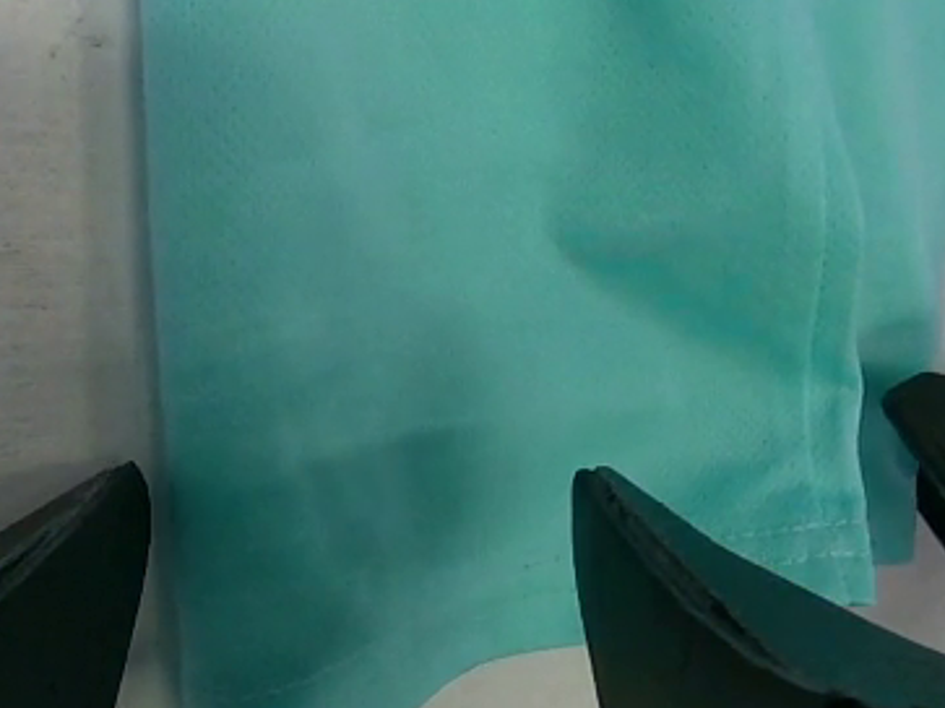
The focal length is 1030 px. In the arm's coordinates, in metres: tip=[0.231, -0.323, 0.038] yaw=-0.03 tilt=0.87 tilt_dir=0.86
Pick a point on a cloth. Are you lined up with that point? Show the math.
Cloth: at (563, 45)
Where the gripper would land if it went straight down: (312, 462)
Gap right in the image: about 0.049 m
Gap up in the image: about 0.064 m
Image right, in the arm's axes = (cos(yaw), sin(yaw)) = (cos(-0.03), sin(-0.03)) = (1.000, -0.030)
Image up, in the arm's axes = (-sin(yaw), cos(yaw)) = (0.030, 1.000)
Move = gap right * image right + gap up * image up = 0.049 * (1.000, -0.030) + 0.064 * (0.030, 1.000) = (0.051, 0.063) m
Goal = tip + move = (0.231, -0.323) + (0.051, 0.063) = (0.282, -0.260) m
Distance to move = sqrt(0.051^2 + 0.063^2) = 0.081 m
Lined up (within 0.02 m)? 0.081 >= 0.02, so no
